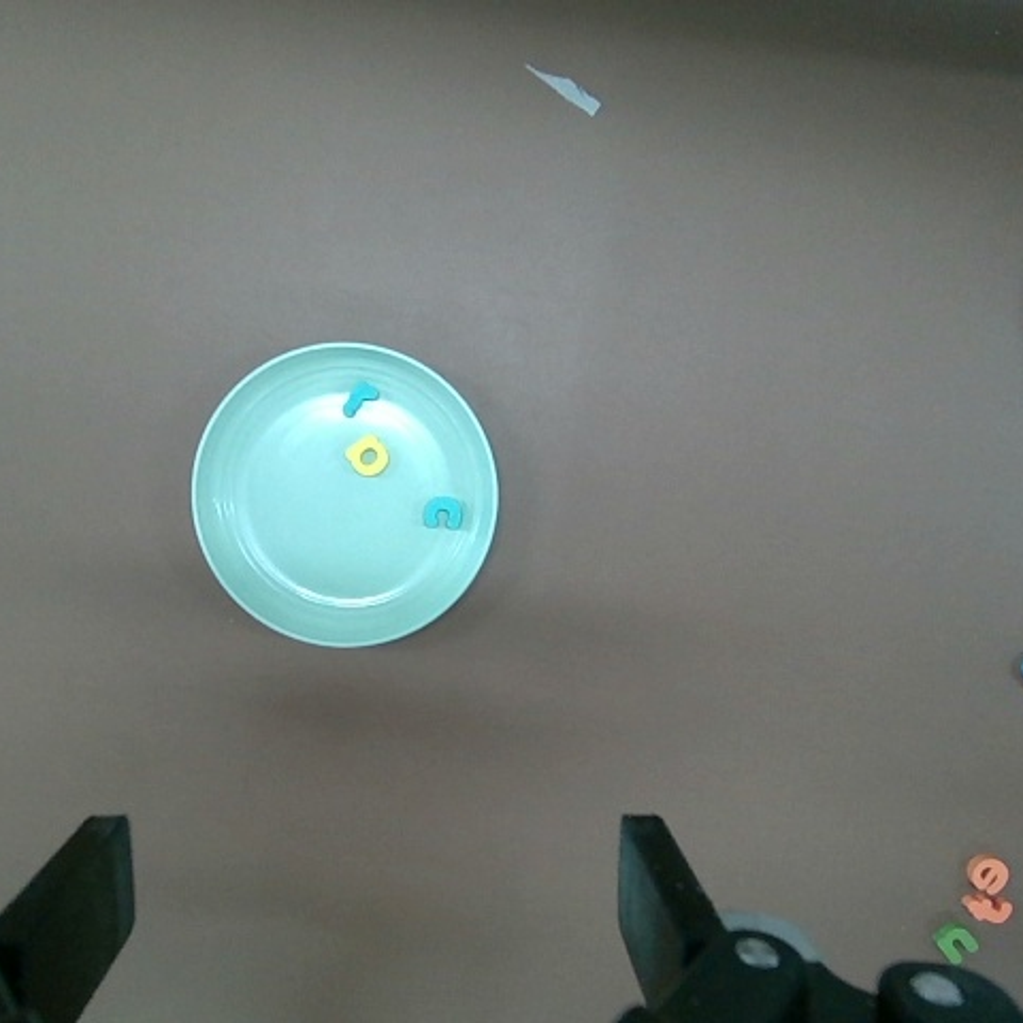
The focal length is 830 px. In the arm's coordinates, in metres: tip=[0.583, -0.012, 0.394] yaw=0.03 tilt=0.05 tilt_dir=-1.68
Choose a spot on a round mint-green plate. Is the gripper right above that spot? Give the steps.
Round mint-green plate: at (335, 548)
Spot straight below the gripper: (420, 533)
Gap right in the picture ≈ -0.056 m
Gap up in the picture ≈ -0.009 m
Picture right, in the arm's axes = (cos(yaw), sin(yaw)) = (cos(0.03), sin(0.03)) = (1.000, 0.030)
Picture up, in the arm's axes = (-sin(yaw), cos(yaw)) = (-0.030, 1.000)
Move = gap right · picture right + gap up · picture up = -0.056 · (1.000, 0.030) + (-0.009) · (-0.030, 1.000) = (-0.056, -0.011) m
Target = tip + move = (0.583, -0.012) + (-0.056, -0.011) = (0.527, -0.023) m
Distance to move = √((-0.056)² + (-0.011)²) = 0.057 m
Lined up (within 0.02 m)? 0.057 ≥ 0.02, so no
